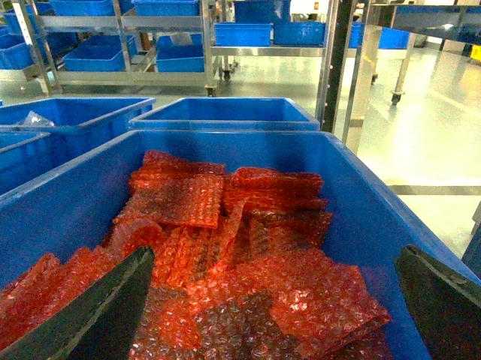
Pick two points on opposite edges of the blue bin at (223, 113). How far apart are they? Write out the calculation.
Real span: about 34.7 cm
Edges: (144, 113), (307, 113)
Span in the image = 307 - 144 = 163 px
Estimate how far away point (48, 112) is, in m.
0.934
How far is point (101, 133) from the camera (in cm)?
64.1
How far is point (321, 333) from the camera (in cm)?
21.7
